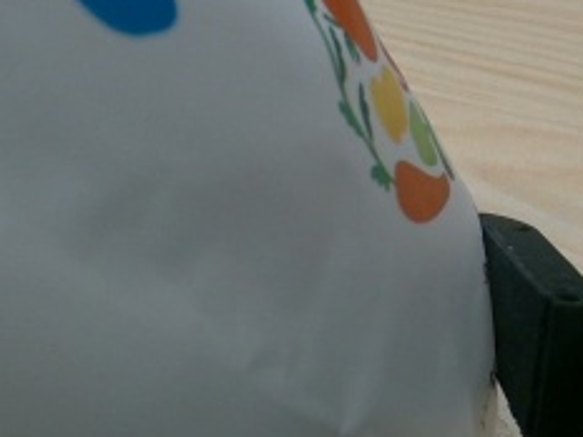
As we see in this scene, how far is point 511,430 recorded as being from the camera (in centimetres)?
11.4

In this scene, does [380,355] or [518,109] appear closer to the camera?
[380,355]

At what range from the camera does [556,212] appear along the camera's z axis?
153 mm

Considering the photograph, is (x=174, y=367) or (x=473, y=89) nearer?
(x=174, y=367)

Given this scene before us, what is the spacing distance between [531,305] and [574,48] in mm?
165

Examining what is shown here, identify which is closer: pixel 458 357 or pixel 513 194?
pixel 458 357

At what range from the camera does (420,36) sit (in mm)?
220

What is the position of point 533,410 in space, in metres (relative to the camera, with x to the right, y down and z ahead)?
(0.035, 0.027, 0.074)

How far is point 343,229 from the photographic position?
0.211 feet

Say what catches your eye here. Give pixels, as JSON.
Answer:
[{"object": "pouch", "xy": [126, 212]}]

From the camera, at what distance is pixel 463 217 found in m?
0.087

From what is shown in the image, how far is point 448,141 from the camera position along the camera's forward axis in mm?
179

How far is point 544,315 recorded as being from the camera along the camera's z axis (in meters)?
0.071

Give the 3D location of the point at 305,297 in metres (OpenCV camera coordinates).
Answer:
(0.002, 0.009, 0.060)

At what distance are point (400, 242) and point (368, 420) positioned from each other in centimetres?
2.3

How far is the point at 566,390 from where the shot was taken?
7.2 cm
